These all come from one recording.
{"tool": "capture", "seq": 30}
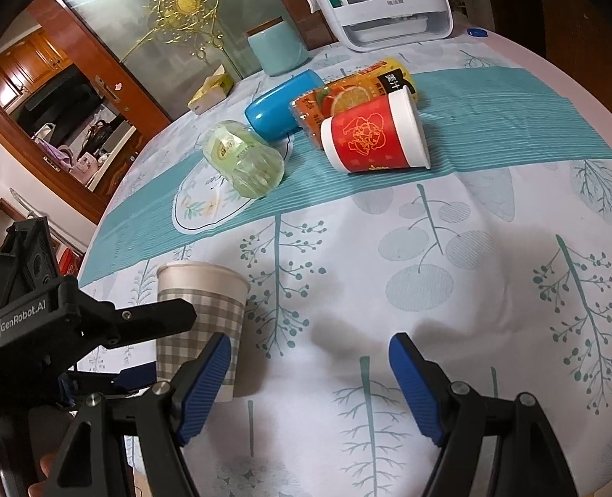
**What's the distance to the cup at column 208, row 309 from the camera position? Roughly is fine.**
roughly 14 centimeters

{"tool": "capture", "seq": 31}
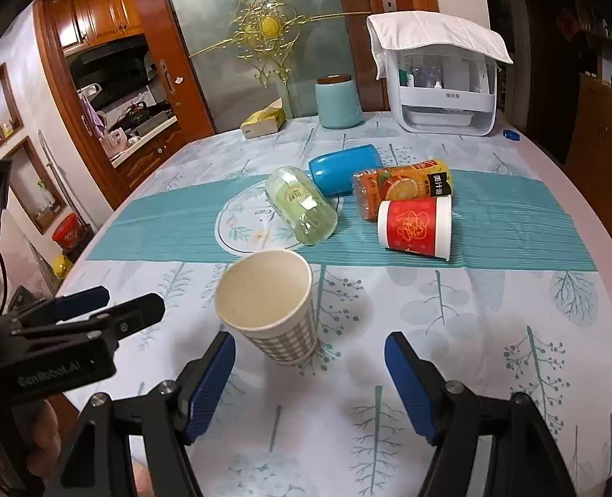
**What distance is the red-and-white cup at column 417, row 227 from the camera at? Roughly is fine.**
roughly 24 centimeters

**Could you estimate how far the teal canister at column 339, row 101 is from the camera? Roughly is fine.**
roughly 55 centimeters

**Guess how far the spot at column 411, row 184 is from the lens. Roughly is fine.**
roughly 29 centimeters

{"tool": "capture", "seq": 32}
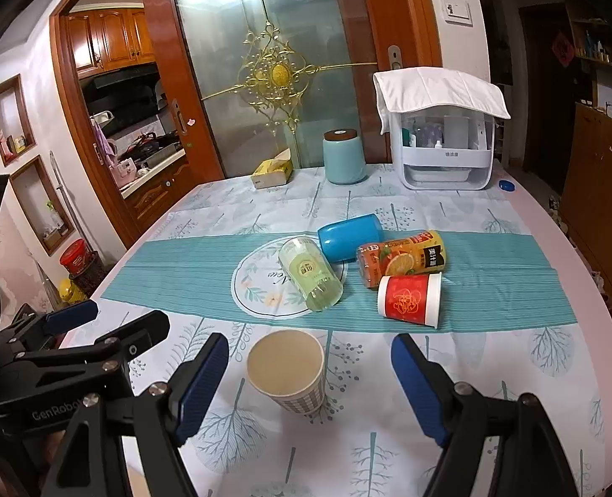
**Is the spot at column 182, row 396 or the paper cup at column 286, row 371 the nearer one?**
the spot at column 182, row 396

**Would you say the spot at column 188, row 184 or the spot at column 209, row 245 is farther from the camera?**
the spot at column 188, row 184

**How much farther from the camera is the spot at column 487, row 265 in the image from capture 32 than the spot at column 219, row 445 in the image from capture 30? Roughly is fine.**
21 centimeters

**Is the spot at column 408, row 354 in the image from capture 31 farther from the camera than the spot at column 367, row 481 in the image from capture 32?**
no

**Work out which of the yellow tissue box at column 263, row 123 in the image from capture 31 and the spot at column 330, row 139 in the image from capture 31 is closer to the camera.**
the spot at column 330, row 139 in the image from capture 31

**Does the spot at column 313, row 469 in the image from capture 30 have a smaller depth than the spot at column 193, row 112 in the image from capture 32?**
yes

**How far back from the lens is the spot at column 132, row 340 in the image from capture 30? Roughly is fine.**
roughly 10 centimeters

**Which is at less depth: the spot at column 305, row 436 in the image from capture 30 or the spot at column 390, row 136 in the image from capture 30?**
the spot at column 305, row 436 in the image from capture 30

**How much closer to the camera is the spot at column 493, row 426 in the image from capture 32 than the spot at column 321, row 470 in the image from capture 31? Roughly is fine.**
9 centimeters

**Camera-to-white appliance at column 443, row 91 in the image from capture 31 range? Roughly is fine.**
roughly 41 centimeters

